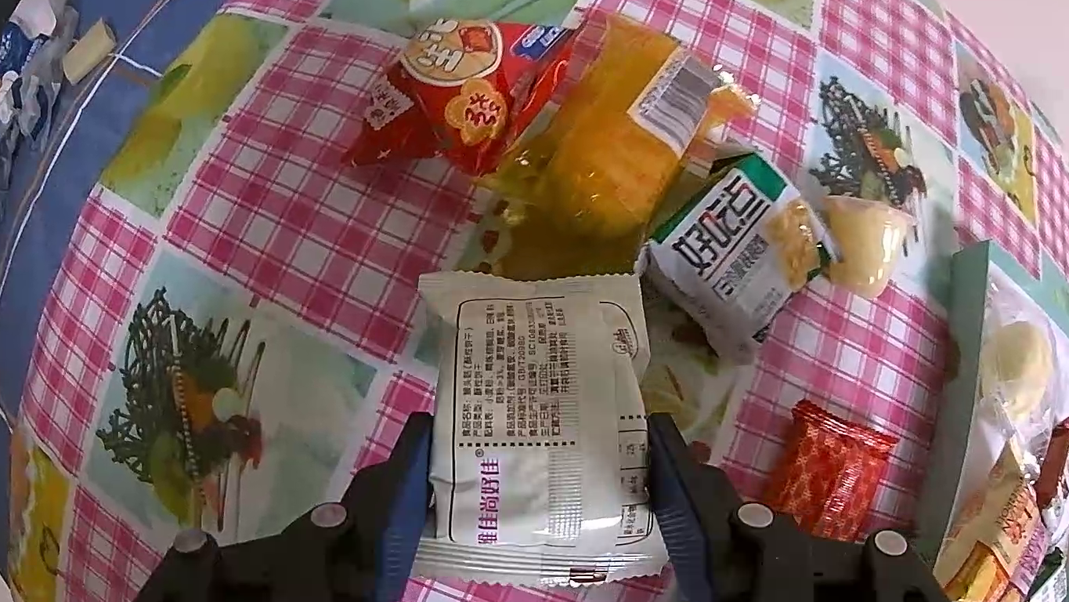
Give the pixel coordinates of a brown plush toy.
no brown plush toy in view
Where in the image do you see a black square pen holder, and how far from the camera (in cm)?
can't see any black square pen holder
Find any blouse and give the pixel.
no blouse in this image
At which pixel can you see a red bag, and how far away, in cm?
[459, 100], 13 cm
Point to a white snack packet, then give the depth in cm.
[539, 414], 11 cm
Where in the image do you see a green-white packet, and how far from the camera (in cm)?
[742, 249], 16 cm
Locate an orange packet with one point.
[609, 147]
